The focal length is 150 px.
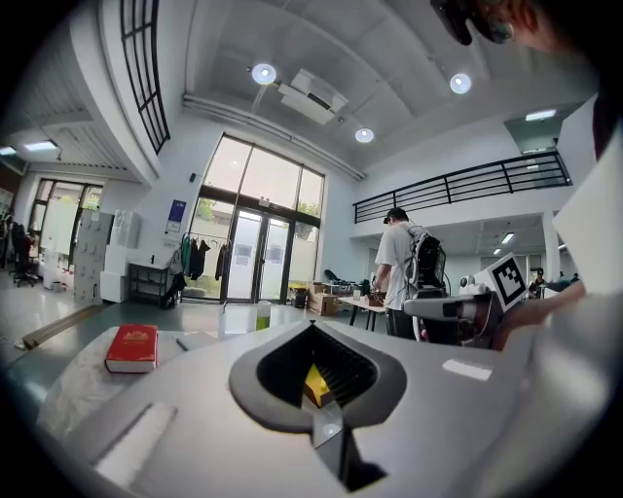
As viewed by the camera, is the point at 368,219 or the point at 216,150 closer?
the point at 216,150

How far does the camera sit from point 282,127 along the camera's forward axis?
135.78 inches

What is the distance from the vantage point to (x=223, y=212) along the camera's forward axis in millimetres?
3263

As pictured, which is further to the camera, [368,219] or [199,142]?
[368,219]

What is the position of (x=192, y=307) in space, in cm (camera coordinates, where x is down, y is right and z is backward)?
(122.8, -240.3, -237.7)

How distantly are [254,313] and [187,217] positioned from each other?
8.313 feet

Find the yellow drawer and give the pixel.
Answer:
[314,384]

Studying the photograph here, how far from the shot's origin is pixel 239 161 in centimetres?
352.9

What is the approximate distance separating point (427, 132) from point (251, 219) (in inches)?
223.16

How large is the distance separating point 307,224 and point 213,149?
333.6 cm

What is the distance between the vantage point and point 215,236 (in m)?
3.057

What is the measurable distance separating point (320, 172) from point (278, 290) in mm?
4230

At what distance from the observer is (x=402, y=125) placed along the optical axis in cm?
335.5

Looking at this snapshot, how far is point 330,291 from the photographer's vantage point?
405.5 cm

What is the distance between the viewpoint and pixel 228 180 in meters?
3.346

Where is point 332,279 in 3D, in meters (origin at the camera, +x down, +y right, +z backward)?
(0.981, 0.660, -4.376)

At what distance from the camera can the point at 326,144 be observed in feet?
14.708
